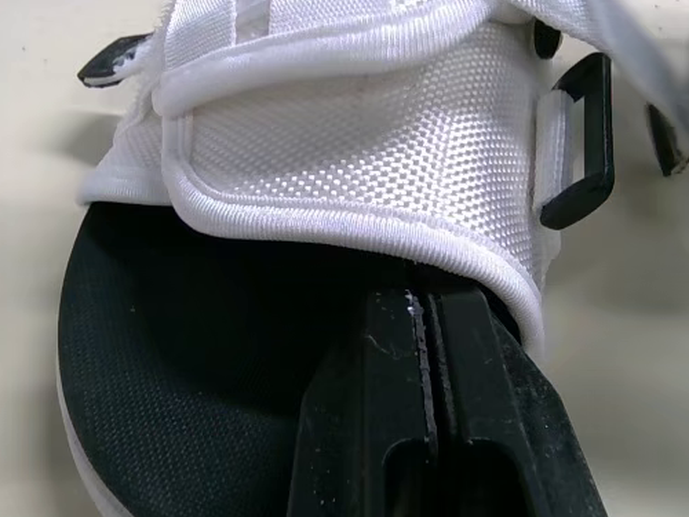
Seen from the camera, point <117, 510> lies at a depth of 9 cm.
Seen from the camera, point <476, 275> lies at a depth of 8 cm.
From where the picture was taken, point <179, 361> is about 10 cm away.
